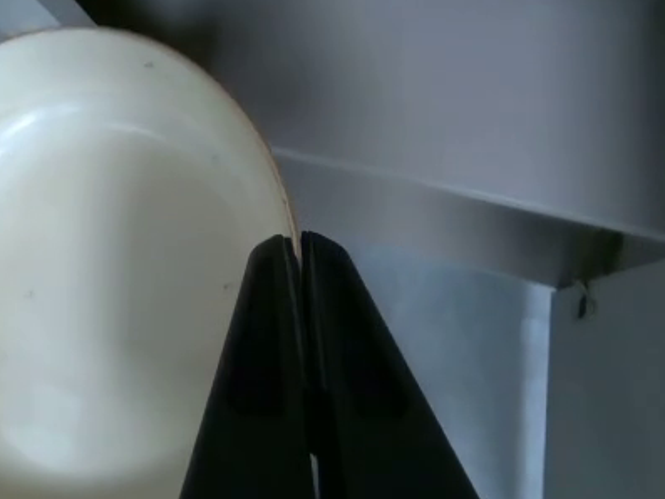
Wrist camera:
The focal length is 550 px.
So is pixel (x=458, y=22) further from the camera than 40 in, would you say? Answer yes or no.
No.

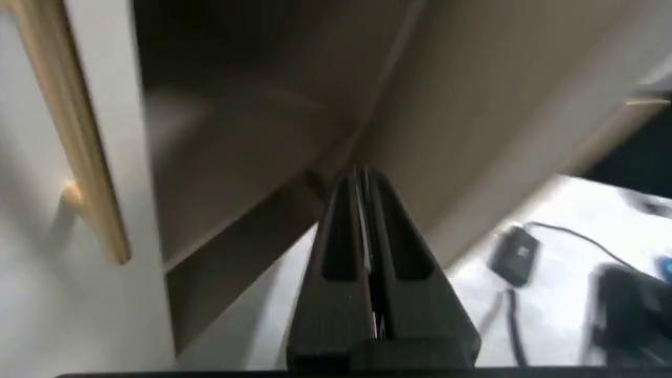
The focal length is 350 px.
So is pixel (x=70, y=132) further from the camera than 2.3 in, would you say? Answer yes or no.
Yes.

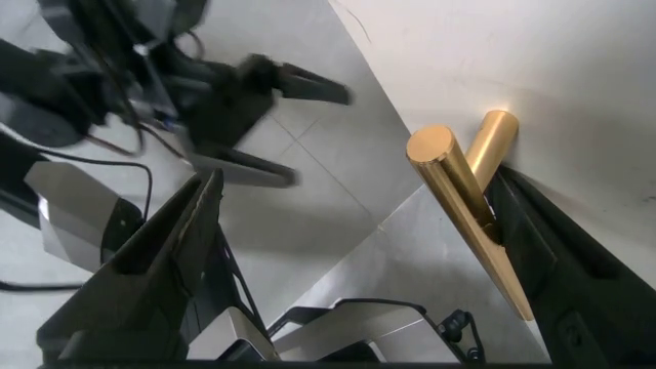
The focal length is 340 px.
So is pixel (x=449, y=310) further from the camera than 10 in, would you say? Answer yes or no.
Yes.

